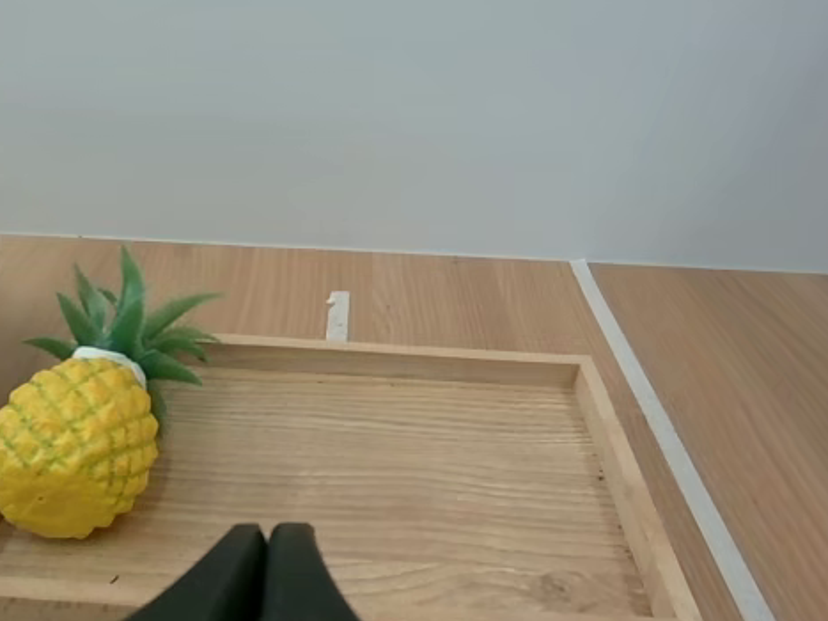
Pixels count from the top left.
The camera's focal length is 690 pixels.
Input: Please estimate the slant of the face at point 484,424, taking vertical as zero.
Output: About 89 deg
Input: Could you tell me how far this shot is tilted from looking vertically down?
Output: About 59 deg
